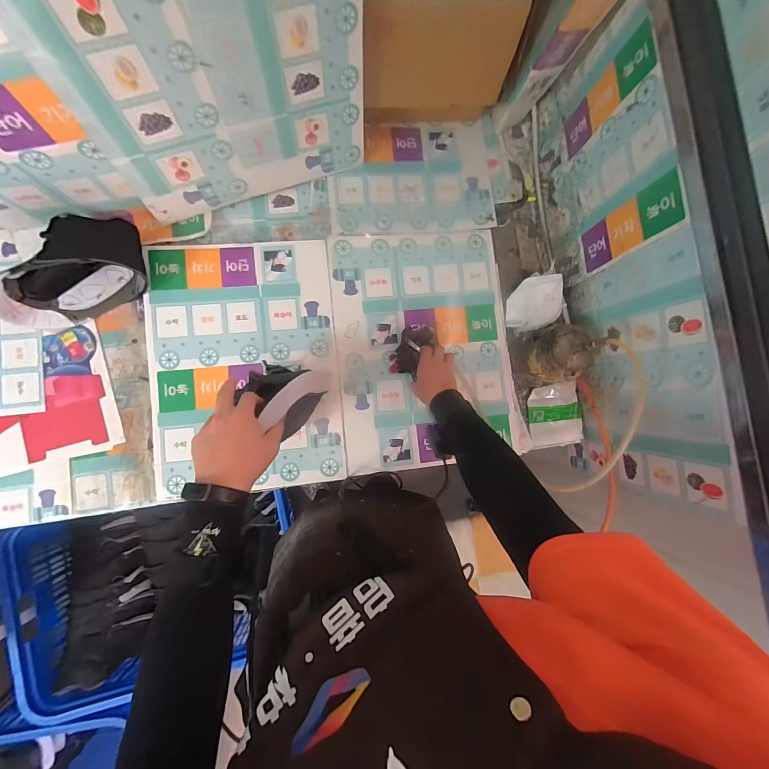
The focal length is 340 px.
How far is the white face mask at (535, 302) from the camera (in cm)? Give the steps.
Endpoints: (506, 303), (565, 303)
True span ≈ 13.4 cm
Apparent span = 565 - 506 = 59 px
Depth = focal length × true span / apparent span = 340 × 13.4 / 59 = 77.2 cm
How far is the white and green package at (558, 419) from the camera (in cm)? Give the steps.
Endpoints: (555, 384), (555, 446)
True span ≈ 14.6 cm
Apparent span = 446 - 384 = 62 px
Depth = focal length × true span / apparent span = 340 × 14.6 / 62 = 80.1 cm
